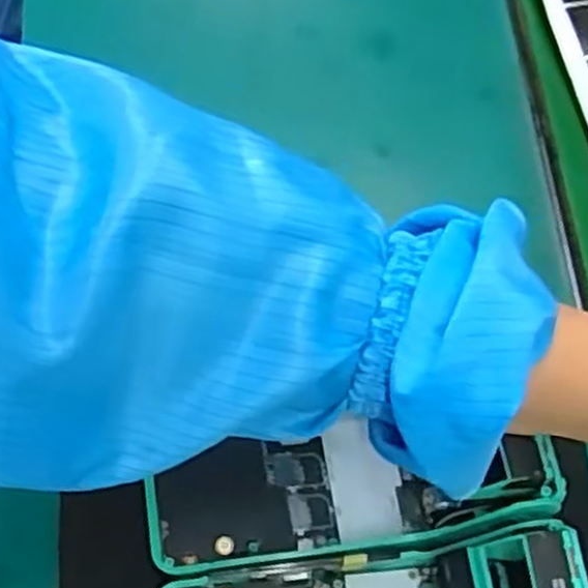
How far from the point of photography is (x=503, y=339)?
0.270 metres

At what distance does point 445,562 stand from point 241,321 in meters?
0.136

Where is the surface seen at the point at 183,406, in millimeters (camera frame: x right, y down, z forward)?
(-38, 39, 281)

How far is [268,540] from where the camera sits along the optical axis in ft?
1.146

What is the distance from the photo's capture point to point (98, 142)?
0.277 m

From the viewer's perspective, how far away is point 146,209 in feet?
0.848

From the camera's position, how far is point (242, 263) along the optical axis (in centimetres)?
27.2

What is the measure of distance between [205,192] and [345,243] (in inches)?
1.97

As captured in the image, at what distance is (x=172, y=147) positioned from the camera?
0.271 metres

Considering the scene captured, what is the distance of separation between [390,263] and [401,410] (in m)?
0.051

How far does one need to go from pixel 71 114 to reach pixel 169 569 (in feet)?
0.599

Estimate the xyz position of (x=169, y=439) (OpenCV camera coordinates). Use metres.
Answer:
(-0.044, 0.052, 0.286)

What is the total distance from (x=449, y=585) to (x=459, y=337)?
0.114m

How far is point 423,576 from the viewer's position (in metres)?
0.351

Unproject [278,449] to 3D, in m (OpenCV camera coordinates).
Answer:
(-0.007, 0.072, 0.376)

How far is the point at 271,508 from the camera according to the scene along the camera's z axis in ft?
1.181

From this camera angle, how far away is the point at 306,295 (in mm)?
276
